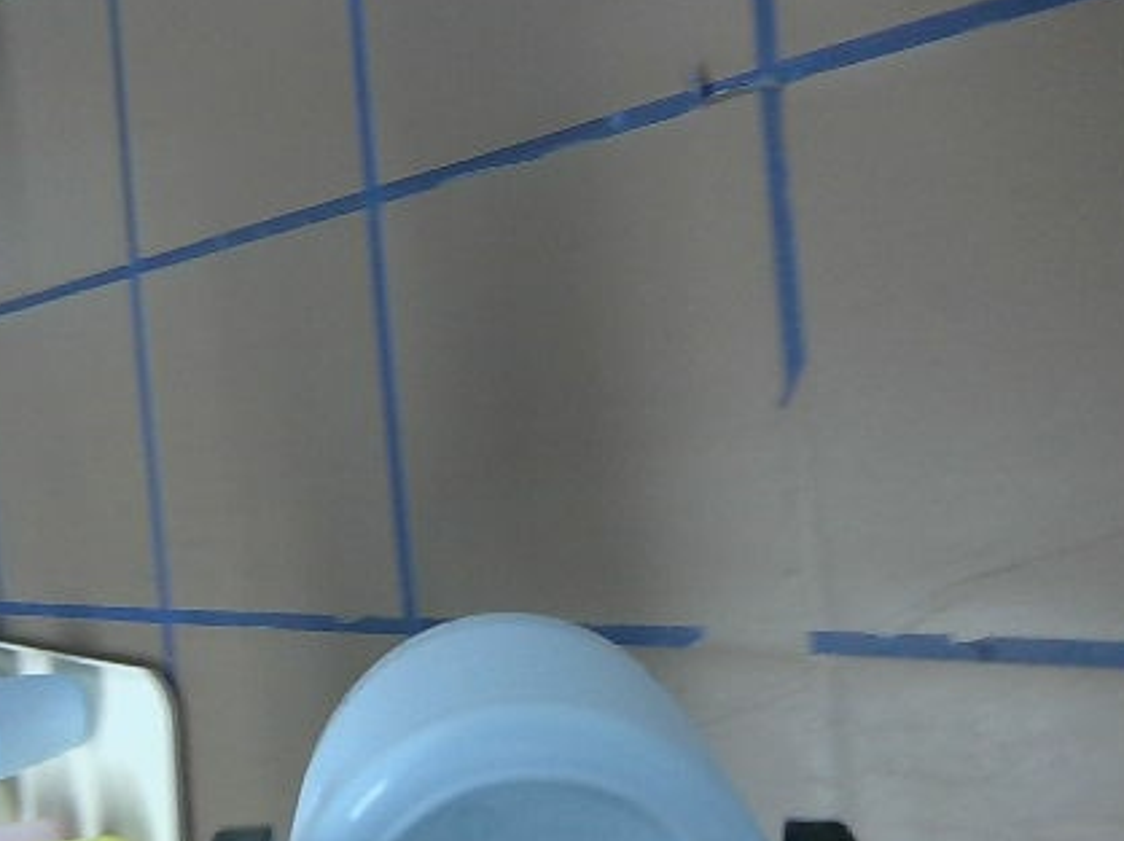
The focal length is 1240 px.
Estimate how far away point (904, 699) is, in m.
0.491
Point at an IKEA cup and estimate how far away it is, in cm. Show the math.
Position in the image: (4, 724)
Endpoints: (10, 675), (21, 771)
Size in the image = √((21 − 10)² + (771 − 675)²) = 97 px
True size ≈ 6.8 cm
Depth = focal length × true size ÷ size in the image = 1240 × 6.8 ÷ 97 = 86.9 cm
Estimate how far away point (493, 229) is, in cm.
62.6
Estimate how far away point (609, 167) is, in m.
0.577
